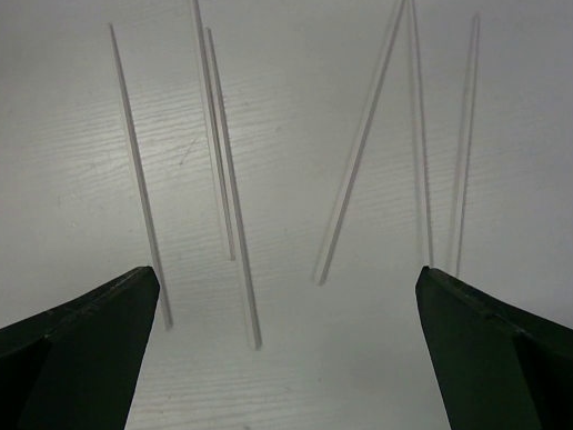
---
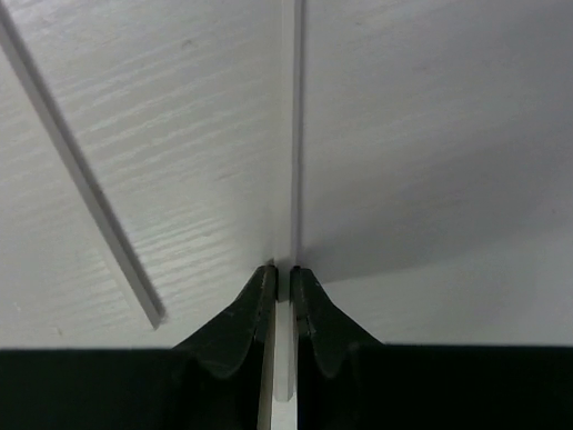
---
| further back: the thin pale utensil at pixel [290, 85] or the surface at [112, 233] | the surface at [112, 233] |
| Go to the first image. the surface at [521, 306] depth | 0.284 m |
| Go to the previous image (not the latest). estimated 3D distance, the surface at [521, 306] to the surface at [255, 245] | 0.181 m |
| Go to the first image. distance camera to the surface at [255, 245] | 0.309 m |
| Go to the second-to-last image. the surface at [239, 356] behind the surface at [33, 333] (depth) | 0.223 m |
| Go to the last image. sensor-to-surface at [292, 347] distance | 0.164 m |
